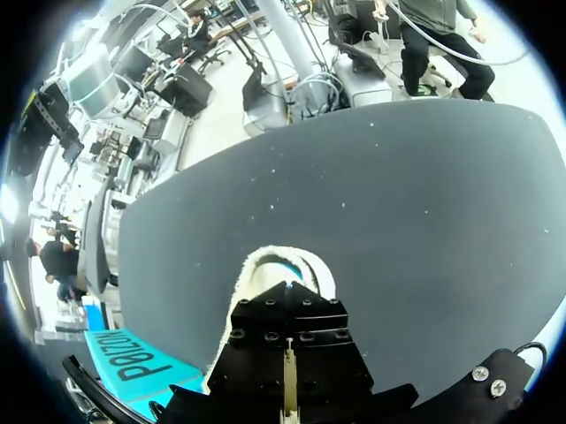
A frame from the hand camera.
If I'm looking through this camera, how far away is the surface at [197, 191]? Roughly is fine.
It's roughly 26 centimeters from the lens.

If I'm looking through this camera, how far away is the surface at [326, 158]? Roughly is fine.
It's roughly 19 centimeters from the lens.

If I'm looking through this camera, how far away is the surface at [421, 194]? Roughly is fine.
It's roughly 14 centimeters from the lens.

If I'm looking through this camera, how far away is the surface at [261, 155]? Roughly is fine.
It's roughly 22 centimeters from the lens.

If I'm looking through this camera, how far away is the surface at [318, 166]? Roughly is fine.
It's roughly 19 centimeters from the lens.

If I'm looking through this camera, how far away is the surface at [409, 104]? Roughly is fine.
It's roughly 16 centimeters from the lens.

